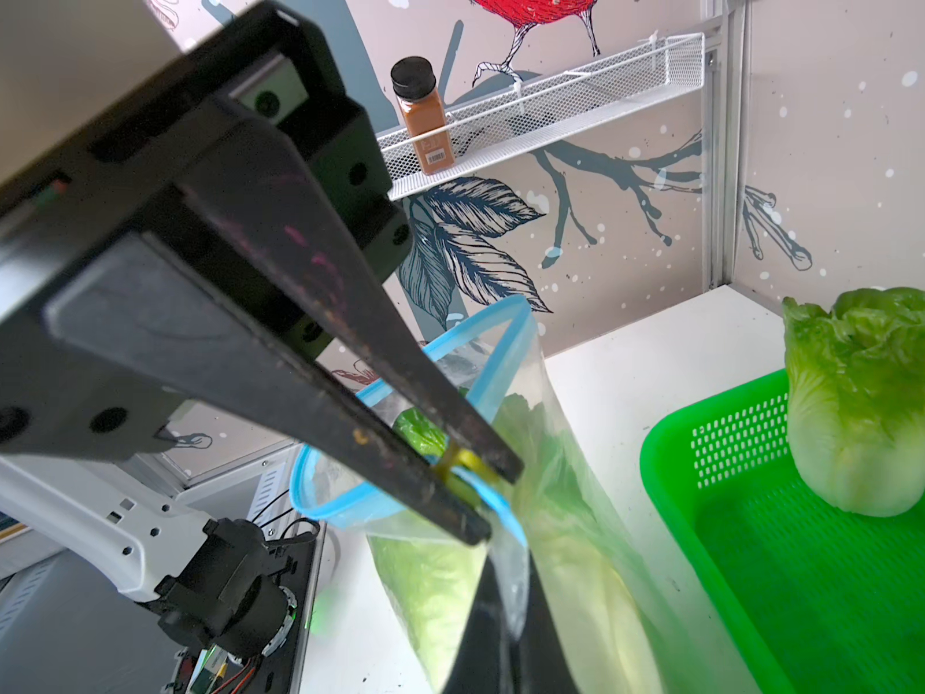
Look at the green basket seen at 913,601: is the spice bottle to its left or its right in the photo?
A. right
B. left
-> B. left
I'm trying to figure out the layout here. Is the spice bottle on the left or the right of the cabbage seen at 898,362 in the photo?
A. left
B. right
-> A. left
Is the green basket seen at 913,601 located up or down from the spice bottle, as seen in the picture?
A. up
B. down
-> B. down
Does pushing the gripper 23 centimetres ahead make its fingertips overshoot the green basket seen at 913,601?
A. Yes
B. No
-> A. Yes
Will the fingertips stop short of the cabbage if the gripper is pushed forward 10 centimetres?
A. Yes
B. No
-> A. Yes
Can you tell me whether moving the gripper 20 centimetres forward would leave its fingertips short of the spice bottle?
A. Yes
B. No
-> A. Yes
